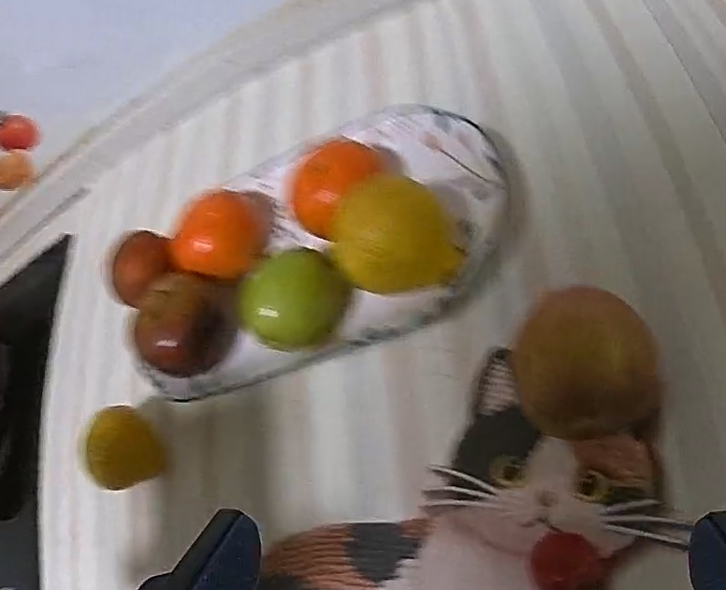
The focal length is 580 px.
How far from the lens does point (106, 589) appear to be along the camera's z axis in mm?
370

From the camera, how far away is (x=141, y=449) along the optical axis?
36.2cm

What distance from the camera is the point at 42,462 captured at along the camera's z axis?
1.531 feet

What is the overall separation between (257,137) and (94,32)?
0.201 metres

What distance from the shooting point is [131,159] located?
1.907 ft

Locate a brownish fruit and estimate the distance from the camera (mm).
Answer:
(587, 363), 215 mm

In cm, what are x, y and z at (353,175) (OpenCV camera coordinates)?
(-0.7, -6.9, 32.9)

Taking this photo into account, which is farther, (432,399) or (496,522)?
(432,399)

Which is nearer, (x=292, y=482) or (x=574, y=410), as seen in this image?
(x=574, y=410)

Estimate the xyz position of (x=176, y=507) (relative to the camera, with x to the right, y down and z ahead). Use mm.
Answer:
(-132, 139, 363)

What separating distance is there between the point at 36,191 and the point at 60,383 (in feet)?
0.857

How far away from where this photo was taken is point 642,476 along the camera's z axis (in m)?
0.234

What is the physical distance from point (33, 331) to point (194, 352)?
33.1 centimetres

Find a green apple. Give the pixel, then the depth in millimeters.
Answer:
(292, 298), 311 millimeters

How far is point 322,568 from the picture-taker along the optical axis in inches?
11.57

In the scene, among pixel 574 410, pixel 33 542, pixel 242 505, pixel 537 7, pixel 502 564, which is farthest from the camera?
pixel 33 542

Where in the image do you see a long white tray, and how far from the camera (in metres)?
(486, 162), 0.317 metres

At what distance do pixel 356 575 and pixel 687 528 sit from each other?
0.561ft

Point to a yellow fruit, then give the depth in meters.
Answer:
(123, 448), 0.353 meters

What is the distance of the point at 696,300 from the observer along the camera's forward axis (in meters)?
0.254

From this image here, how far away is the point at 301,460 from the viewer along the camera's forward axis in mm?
327
